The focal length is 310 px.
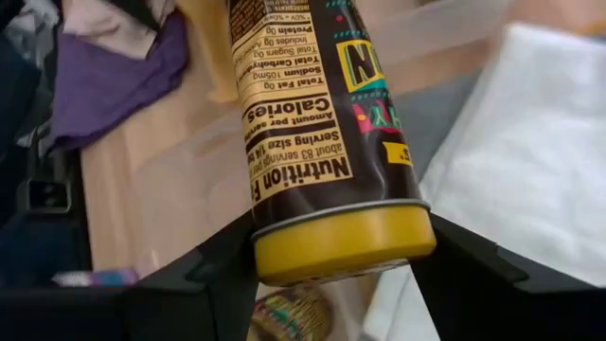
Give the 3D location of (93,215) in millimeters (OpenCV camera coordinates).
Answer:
(-266, 57, 385)

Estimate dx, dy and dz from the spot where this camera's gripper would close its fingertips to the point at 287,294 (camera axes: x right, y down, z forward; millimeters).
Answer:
(-21, 65, 97)

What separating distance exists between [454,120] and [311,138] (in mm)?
176

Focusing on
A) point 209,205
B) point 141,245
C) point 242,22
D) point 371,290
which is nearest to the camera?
point 242,22

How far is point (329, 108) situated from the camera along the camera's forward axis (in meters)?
0.076

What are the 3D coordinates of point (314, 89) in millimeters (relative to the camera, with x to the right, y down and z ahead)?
(3, -21, 79)

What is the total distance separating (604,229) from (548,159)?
0.046 metres

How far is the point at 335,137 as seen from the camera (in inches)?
2.87

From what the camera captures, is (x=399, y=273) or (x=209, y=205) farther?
(x=209, y=205)

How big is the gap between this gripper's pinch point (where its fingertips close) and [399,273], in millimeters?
121

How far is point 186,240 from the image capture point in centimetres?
31.3

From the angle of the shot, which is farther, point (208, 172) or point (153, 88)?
point (153, 88)

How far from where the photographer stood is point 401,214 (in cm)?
6.9

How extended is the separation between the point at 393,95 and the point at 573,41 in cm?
11.2

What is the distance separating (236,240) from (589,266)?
20.1cm

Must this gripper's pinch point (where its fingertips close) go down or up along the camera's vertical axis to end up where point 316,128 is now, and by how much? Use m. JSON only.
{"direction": "up", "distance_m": 0.029}

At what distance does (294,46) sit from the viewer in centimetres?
8.4

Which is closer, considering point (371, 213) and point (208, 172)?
point (371, 213)

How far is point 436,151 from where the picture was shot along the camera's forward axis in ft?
0.713

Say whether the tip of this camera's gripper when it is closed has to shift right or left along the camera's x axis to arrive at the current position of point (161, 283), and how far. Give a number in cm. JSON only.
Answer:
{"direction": "left", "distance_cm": 3.7}

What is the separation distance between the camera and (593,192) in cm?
17.4

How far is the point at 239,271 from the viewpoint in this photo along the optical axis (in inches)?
2.98

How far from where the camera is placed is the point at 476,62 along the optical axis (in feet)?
0.735

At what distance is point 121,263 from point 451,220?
1.139ft

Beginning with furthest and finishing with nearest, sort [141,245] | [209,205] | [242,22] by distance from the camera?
[141,245], [209,205], [242,22]

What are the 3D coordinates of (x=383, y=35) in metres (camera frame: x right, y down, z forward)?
(0.068, -0.115, 0.260)

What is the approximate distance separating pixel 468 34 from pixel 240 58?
21.3cm
